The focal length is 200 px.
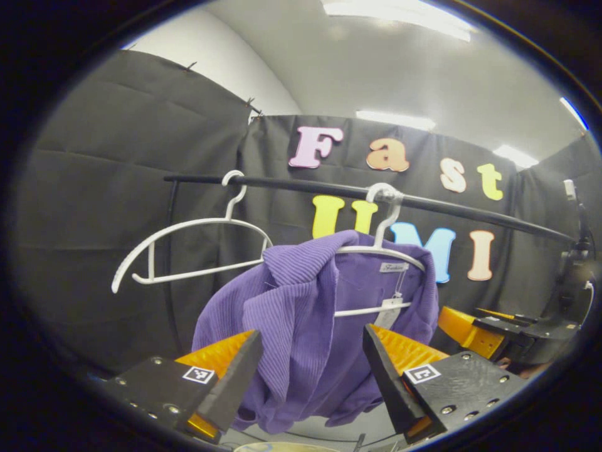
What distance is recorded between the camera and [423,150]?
0.958 m

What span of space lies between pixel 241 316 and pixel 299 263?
8.8 centimetres

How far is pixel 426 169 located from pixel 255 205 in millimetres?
996

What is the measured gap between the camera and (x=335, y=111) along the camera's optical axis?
2.750 meters

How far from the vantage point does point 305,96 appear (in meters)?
2.473

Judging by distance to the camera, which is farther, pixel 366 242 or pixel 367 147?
pixel 367 147

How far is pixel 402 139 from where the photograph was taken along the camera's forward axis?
1.002 metres

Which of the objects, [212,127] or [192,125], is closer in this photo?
[192,125]

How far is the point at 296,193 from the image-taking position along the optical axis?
3.532ft

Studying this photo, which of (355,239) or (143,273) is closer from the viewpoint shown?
(355,239)

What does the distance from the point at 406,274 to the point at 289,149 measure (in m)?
1.079

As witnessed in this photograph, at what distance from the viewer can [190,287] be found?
0.859 meters

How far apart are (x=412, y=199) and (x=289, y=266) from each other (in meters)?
0.194

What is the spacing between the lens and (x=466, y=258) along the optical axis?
77.6 cm

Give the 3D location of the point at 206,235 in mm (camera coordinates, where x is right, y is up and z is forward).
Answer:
(-495, -56, 963)

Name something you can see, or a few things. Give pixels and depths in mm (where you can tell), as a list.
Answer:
- black clothes rail (345,190): 278 mm
- purple ribbed cardigan (301,326): 190 mm
- empty white hanger (188,248)

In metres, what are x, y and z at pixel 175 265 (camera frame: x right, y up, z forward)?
(-0.613, -0.214, 0.820)

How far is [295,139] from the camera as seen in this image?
3.740 ft
